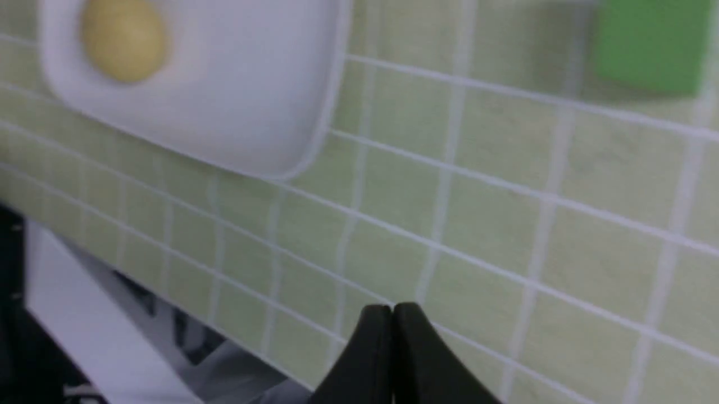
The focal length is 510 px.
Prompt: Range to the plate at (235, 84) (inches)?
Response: 11.8

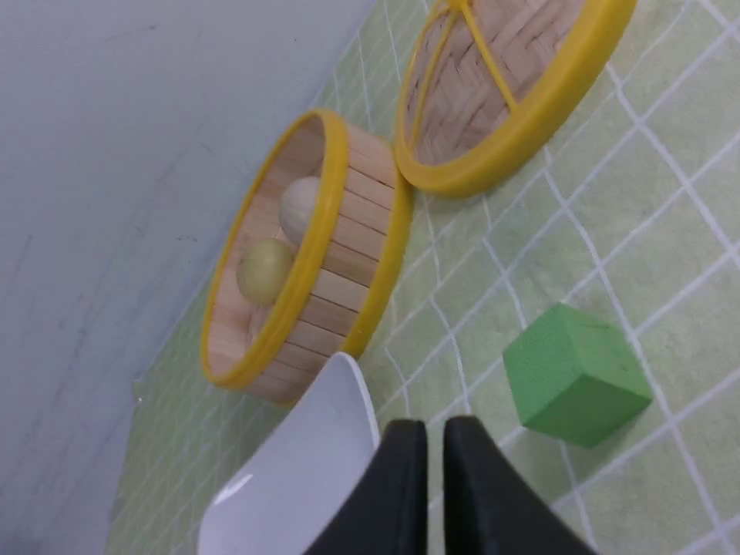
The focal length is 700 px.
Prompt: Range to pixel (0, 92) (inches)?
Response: 27.2

